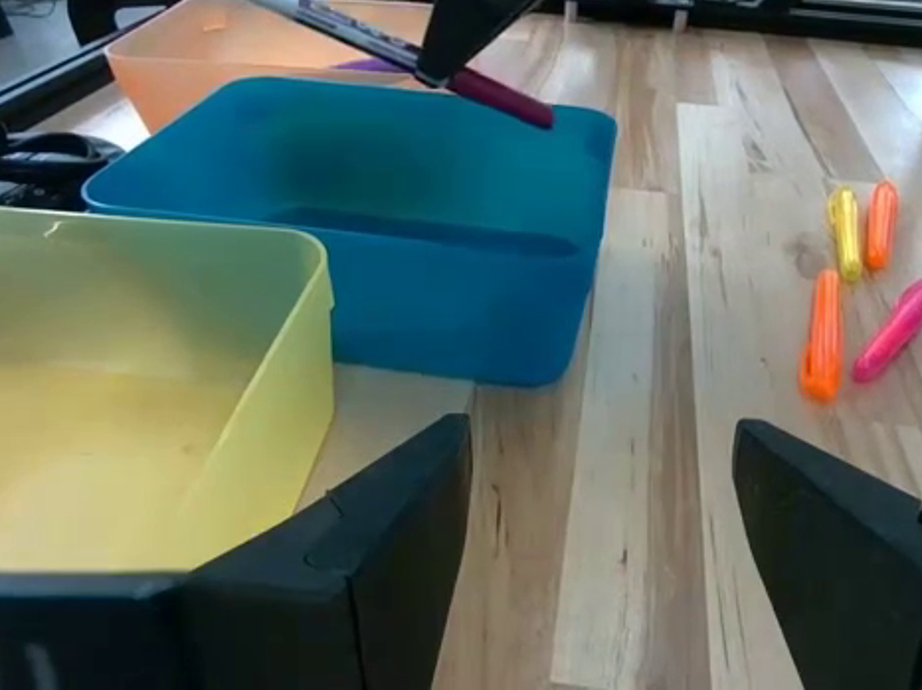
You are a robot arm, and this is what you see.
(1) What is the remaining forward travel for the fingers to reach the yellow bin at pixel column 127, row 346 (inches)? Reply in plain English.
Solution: For the fingertips to be even with the yellow bin at pixel column 127, row 346, the arm must advance 5.2 in.
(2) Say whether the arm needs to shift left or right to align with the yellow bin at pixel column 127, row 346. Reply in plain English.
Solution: The yellow bin at pixel column 127, row 346 is positioned to the gripper's left.
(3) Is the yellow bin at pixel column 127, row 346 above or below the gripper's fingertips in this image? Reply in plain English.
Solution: The yellow bin at pixel column 127, row 346 appears above the gripper's fingertips in the image.
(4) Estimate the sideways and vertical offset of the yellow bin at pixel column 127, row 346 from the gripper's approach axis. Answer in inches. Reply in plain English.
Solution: The alignment correction needed for the yellow bin at pixel column 127, row 346 in the gripper frame is 7.0 in to the left and 1.2 in down.
